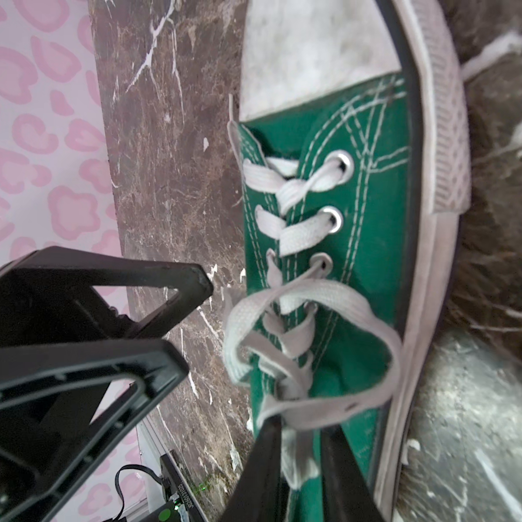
[request] Which direction, left or right, would you tug the sneaker to get it farther from the middle of the image?
[reply] right
[request] Would a line sliding down from the top of the photo reach the sneaker before the scuffed white toe cap at [316, 46]?
[reply] no
